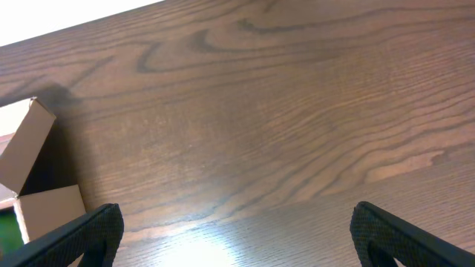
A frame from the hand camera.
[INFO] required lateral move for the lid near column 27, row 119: left
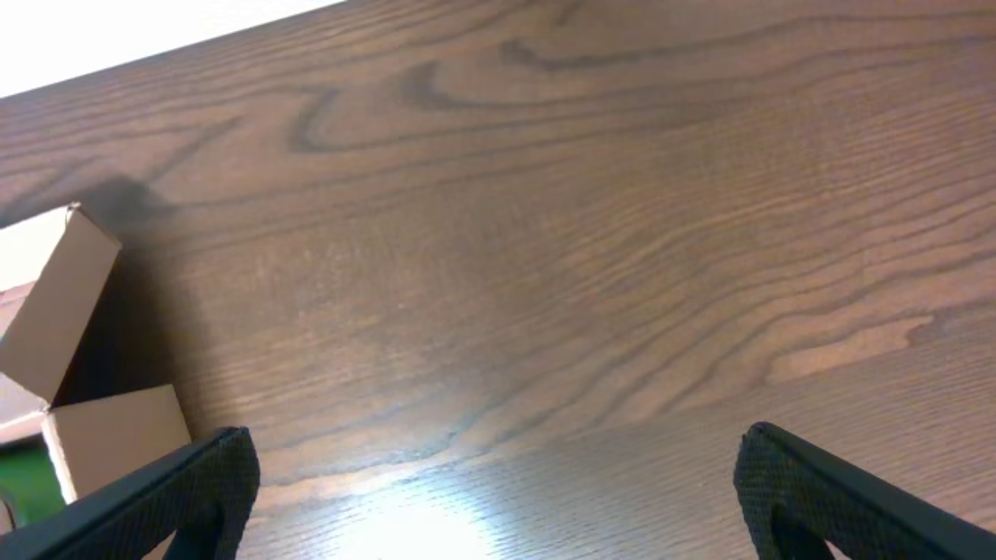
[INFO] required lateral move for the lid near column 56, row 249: left
